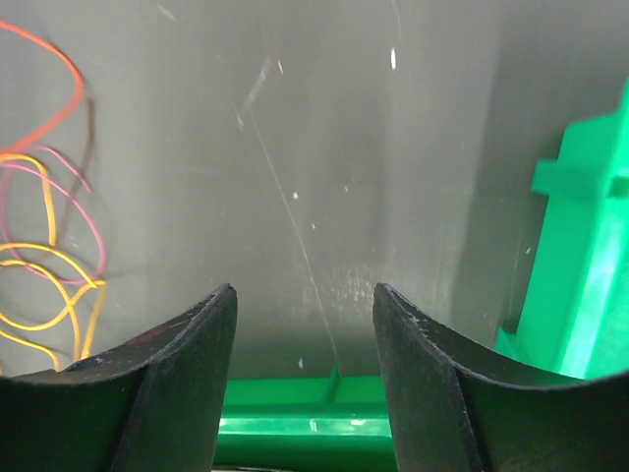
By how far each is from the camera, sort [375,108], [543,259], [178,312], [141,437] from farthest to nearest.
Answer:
1. [178,312]
2. [375,108]
3. [543,259]
4. [141,437]

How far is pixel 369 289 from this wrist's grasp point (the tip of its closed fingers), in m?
0.086

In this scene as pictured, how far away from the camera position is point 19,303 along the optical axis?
29.7cm

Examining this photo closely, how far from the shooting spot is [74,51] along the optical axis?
244 millimetres

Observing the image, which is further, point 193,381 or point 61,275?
point 61,275

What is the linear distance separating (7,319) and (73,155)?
15.0 centimetres

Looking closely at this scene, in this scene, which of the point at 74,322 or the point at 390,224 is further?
the point at 74,322

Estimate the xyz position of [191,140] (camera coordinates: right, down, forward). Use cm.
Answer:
(-7.6, -6.1, 23.6)

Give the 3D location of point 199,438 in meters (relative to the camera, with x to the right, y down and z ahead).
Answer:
(-0.029, 0.050, 0.097)

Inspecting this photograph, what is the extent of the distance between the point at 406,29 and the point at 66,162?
0.766ft

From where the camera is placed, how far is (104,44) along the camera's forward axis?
23.8 centimetres

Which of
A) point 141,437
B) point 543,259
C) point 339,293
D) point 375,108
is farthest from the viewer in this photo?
point 339,293

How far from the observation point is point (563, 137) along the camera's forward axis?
184 millimetres

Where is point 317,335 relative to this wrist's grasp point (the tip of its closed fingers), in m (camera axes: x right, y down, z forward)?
(0.006, 0.040, 0.091)

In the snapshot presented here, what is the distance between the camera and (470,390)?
0.061 meters

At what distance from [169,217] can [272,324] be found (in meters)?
0.096

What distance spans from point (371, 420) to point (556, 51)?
195 millimetres

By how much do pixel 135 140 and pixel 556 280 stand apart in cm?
24.6

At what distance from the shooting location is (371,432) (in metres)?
0.177

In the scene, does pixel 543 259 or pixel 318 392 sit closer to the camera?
pixel 543 259

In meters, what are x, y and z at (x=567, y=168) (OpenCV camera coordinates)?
(0.108, -0.030, 0.163)

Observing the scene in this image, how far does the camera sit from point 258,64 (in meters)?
0.217

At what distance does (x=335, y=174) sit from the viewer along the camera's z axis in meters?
0.218

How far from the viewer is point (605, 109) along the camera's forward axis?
18.1 centimetres

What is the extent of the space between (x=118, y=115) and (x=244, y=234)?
112 millimetres

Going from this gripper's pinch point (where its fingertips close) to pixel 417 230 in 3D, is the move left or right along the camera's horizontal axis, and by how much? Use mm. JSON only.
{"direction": "right", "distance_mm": 61}

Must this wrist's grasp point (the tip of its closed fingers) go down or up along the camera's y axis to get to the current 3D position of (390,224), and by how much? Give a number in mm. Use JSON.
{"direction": "up", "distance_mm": 28}
